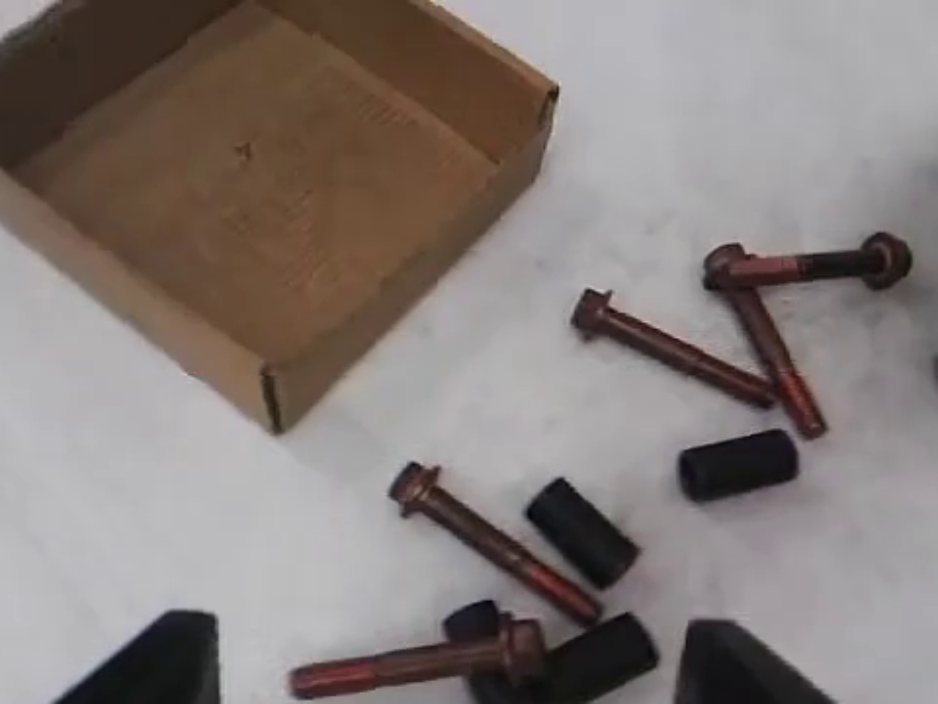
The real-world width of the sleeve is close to 1.7 centimeters.
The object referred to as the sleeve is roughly 3.8 centimeters long.
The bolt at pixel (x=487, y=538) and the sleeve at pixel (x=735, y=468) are 8.0 centimeters apart.
